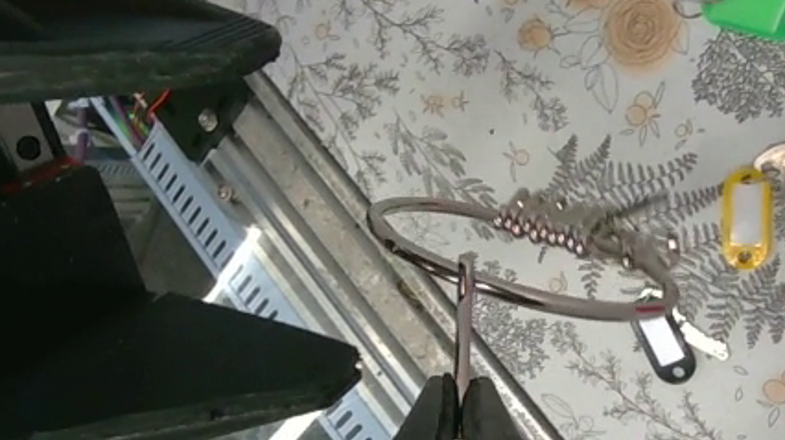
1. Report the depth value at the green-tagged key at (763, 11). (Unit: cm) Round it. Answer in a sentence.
Looking through the camera, the green-tagged key at (763, 11) is about 33 centimetres away.
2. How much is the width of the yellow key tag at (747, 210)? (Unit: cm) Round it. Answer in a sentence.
From the image, the width of the yellow key tag at (747, 210) is estimated at 2 centimetres.
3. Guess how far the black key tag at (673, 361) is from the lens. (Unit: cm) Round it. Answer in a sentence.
Relative to the camera, the black key tag at (673, 361) sits at a depth of 37 centimetres.
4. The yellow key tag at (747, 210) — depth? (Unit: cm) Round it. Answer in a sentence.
The yellow key tag at (747, 210) has a depth from the camera of 35 centimetres.
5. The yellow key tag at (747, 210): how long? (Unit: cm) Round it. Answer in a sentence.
At its longest, the yellow key tag at (747, 210) measures roughly 5 centimetres.
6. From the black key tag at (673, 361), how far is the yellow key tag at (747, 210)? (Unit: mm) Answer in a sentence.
The black key tag at (673, 361) and the yellow key tag at (747, 210) sit about 85 millimetres from each other.
